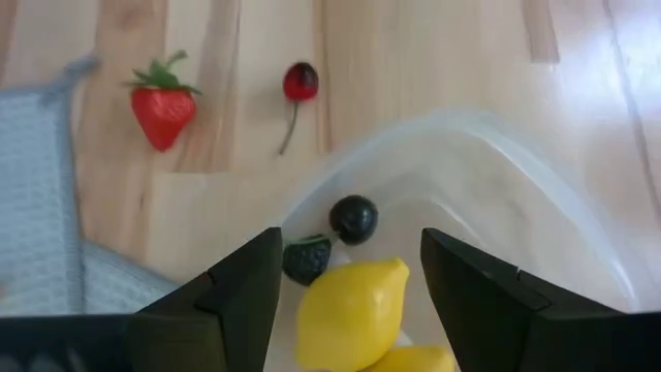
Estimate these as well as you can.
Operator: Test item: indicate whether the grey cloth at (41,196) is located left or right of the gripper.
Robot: left
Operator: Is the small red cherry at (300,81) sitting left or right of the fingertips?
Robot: left
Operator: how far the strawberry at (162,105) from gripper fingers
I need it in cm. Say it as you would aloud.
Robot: thirteen centimetres
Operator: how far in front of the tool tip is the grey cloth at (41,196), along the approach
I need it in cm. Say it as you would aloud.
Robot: six centimetres
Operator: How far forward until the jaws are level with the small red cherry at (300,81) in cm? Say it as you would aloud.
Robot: ten centimetres
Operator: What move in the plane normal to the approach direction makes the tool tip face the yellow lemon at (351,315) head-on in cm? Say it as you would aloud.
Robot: zero centimetres left, then four centimetres down
